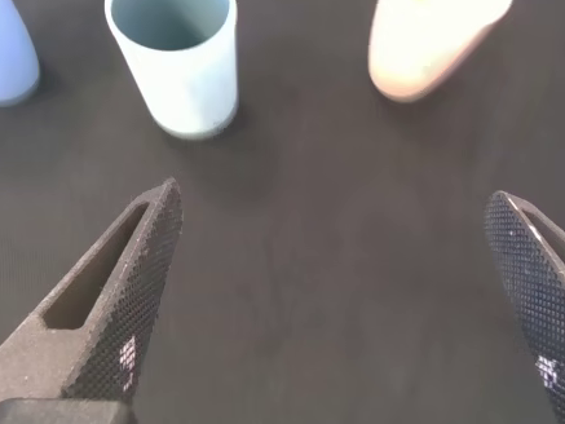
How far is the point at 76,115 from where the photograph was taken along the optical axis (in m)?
0.326

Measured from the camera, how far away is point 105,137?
32.1cm

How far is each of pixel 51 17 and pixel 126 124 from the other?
0.119 metres

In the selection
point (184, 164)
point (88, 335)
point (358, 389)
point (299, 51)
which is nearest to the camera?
point (88, 335)

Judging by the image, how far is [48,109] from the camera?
326 mm

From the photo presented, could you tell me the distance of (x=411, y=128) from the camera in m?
0.346

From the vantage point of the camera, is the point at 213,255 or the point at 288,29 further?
the point at 288,29

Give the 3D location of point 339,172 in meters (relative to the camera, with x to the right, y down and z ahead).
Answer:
(0.045, -0.030, 0.327)

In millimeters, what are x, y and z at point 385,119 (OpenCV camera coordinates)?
(86, -77, 347)

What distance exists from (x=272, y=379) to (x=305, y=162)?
0.524ft

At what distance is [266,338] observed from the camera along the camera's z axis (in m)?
0.282

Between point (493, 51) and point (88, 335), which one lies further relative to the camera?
point (493, 51)

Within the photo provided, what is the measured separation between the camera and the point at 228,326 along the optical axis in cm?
28.3

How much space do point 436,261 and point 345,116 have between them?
136 millimetres

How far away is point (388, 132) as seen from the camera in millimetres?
343

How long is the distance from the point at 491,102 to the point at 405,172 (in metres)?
0.113

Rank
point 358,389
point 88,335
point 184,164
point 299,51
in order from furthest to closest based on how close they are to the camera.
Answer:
point 299,51 > point 184,164 > point 358,389 > point 88,335

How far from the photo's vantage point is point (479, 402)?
0.277m

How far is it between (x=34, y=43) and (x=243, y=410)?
1.056ft

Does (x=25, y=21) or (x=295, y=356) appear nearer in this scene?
(x=295, y=356)

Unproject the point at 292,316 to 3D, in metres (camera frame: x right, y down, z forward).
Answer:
(0.008, 0.072, 0.288)

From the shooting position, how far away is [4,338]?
0.271 metres

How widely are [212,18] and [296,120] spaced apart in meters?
0.099
